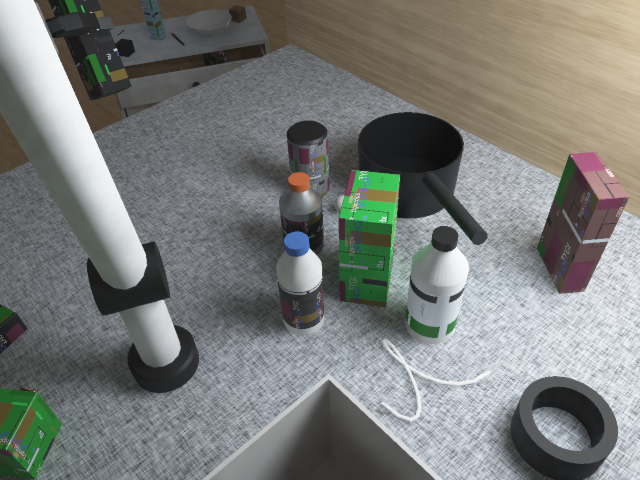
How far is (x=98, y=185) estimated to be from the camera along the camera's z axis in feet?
1.501

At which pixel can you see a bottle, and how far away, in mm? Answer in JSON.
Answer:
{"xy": [436, 288], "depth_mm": 669}

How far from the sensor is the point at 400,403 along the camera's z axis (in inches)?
27.28

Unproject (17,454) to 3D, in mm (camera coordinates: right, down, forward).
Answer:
(-327, 232, 607)

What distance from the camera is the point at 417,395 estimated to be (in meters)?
0.693

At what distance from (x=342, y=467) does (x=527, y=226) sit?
491mm

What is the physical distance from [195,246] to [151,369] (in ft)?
0.812

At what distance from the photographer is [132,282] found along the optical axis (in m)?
0.581

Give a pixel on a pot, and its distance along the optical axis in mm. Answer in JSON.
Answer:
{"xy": [419, 153], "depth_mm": 1020}

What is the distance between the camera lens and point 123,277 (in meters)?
0.567

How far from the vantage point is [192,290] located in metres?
0.832

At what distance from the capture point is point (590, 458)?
1.933ft

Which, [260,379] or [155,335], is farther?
[260,379]

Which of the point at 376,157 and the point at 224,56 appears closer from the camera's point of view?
the point at 376,157

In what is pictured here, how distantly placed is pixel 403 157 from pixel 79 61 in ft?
1.823

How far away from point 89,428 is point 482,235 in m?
0.546

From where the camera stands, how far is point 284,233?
2.786 ft

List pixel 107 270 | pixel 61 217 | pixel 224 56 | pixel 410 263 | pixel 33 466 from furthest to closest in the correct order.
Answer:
pixel 224 56 → pixel 61 217 → pixel 410 263 → pixel 33 466 → pixel 107 270

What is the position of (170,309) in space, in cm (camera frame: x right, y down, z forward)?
(-21.5, 10.0, 80.8)
